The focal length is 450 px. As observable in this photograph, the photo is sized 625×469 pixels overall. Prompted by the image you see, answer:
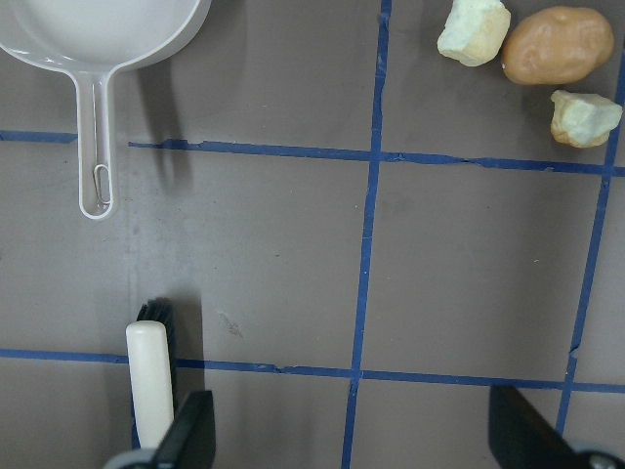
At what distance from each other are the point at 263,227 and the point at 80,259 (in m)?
0.199

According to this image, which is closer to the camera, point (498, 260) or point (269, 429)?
point (498, 260)

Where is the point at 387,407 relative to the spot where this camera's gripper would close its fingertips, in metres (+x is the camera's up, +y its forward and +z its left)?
(-0.137, 0.351, -0.070)

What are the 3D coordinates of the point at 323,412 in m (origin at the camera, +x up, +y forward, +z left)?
(-0.201, 0.512, -0.010)

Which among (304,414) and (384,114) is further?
(304,414)

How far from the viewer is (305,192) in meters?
0.468

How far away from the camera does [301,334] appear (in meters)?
0.496

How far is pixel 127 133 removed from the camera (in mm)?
459

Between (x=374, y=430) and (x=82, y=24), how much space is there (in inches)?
20.55

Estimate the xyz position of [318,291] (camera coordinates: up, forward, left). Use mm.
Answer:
(-61, 487, -5)

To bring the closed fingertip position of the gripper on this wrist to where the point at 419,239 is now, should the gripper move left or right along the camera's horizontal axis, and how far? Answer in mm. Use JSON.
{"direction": "right", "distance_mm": 98}

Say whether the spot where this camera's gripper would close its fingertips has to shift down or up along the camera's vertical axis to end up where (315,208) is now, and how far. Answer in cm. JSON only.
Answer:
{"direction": "up", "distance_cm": 8.4}

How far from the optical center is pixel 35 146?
1.517 feet

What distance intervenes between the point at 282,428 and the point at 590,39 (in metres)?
0.491

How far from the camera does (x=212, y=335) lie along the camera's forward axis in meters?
0.497

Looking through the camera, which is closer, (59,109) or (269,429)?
(59,109)

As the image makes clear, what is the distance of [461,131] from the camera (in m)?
0.454

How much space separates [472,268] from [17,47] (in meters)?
0.481

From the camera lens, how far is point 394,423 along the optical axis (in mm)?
514

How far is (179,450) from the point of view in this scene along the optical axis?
0.111 metres

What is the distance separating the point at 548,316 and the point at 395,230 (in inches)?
7.55

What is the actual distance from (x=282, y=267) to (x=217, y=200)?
9.7 cm

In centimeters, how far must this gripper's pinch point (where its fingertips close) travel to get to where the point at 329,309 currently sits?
33.1

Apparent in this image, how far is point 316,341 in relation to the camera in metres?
0.497

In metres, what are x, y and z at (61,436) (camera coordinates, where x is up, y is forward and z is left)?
(-0.233, 0.523, 0.293)
